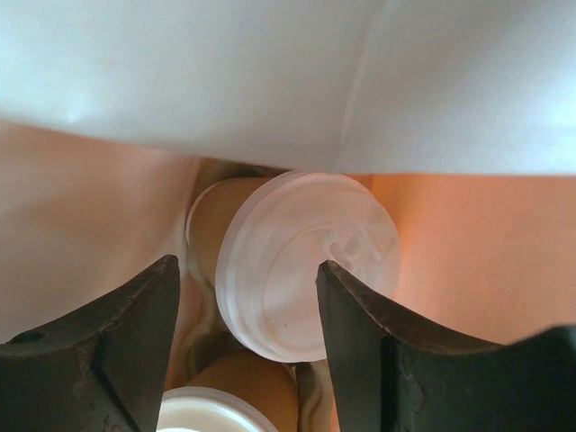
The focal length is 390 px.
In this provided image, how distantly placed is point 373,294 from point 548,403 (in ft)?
0.221

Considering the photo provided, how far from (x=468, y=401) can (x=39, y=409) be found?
2.38 inches

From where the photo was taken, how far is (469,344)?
72 mm

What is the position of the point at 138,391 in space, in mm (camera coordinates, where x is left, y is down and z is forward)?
(38, 44, 94)

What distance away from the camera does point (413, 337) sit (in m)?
0.077

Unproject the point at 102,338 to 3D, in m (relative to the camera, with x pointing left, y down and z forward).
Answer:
(0.036, 0.024, 0.073)

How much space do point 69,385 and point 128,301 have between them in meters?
0.037

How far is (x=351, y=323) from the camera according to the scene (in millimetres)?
100

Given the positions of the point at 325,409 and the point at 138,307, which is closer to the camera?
the point at 138,307

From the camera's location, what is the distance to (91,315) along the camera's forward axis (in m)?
0.087

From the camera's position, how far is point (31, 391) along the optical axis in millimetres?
50

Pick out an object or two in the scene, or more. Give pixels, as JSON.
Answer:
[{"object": "cup", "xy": [310, 256]}]

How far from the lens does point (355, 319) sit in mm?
97

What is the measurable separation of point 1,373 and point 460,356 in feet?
0.184

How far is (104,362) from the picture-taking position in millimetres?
72

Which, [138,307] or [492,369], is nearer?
[492,369]

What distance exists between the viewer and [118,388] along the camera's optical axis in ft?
0.262

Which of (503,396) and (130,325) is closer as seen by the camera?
(503,396)
